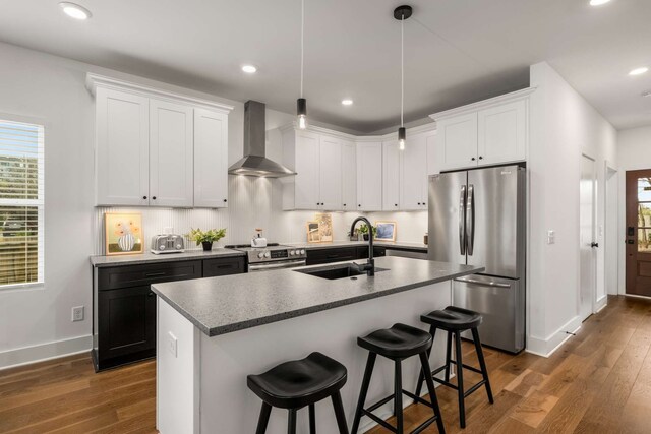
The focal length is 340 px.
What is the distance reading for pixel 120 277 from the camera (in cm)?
299

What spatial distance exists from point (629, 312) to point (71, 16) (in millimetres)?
7172

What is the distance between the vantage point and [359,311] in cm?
202

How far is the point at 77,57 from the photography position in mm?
3242

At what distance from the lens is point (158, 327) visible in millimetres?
2004

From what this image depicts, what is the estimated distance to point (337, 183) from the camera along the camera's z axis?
5141 millimetres

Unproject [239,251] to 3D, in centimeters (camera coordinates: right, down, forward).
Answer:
(-96, 39, 374)

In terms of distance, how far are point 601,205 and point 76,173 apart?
22.3 ft

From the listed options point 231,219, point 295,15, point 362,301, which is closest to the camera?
point 362,301

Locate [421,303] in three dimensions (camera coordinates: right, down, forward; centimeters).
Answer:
(70, 63, 244)

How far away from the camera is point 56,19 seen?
261 cm

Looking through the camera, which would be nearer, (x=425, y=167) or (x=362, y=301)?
(x=362, y=301)

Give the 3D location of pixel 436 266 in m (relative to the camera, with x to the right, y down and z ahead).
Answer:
(0.88, 0.40, 2.66)

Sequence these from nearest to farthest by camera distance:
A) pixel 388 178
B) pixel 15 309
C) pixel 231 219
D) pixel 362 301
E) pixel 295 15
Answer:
pixel 362 301 → pixel 295 15 → pixel 15 309 → pixel 231 219 → pixel 388 178

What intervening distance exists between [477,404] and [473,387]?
0.20 meters

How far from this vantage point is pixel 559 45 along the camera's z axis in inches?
116

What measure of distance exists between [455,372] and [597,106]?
4.17m

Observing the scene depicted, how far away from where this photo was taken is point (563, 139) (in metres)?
3.64

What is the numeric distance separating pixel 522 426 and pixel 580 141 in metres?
3.52

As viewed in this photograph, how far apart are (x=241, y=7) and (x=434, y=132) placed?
3056 millimetres

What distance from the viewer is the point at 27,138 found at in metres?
3.11

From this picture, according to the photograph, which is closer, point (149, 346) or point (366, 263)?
point (366, 263)

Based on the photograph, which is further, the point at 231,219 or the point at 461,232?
the point at 231,219
